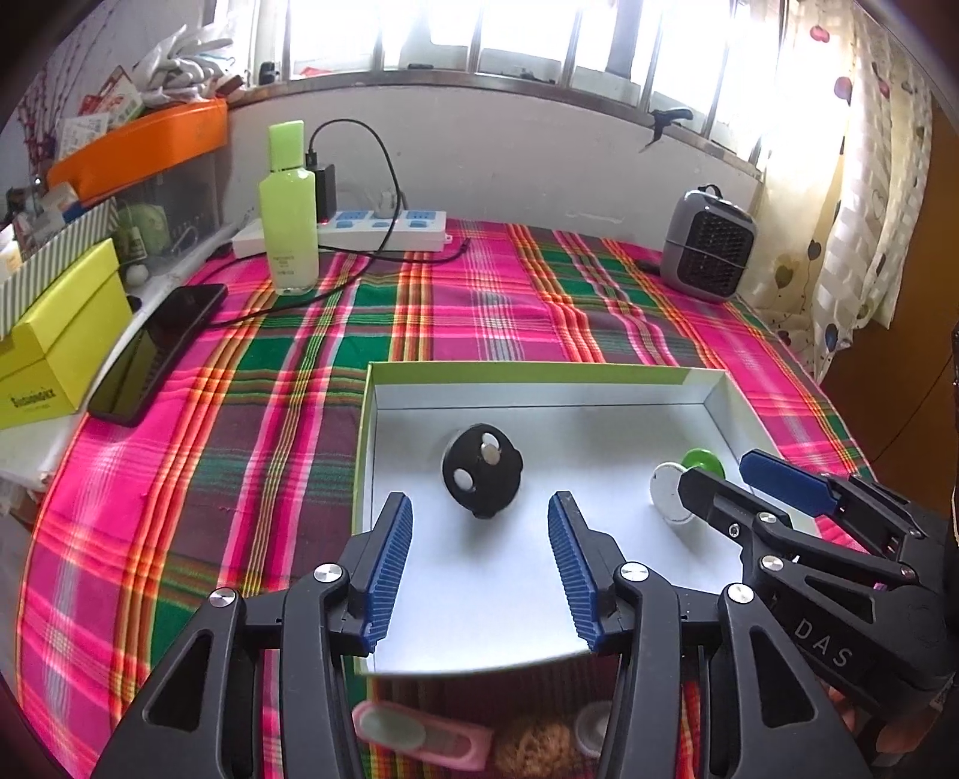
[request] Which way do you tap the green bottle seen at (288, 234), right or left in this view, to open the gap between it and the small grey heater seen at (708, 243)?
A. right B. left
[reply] B.
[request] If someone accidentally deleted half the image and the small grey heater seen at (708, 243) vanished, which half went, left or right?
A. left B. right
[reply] B.
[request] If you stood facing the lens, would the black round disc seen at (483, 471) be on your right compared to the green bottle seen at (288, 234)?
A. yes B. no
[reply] B.
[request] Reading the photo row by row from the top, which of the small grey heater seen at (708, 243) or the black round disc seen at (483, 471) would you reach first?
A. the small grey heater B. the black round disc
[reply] A.
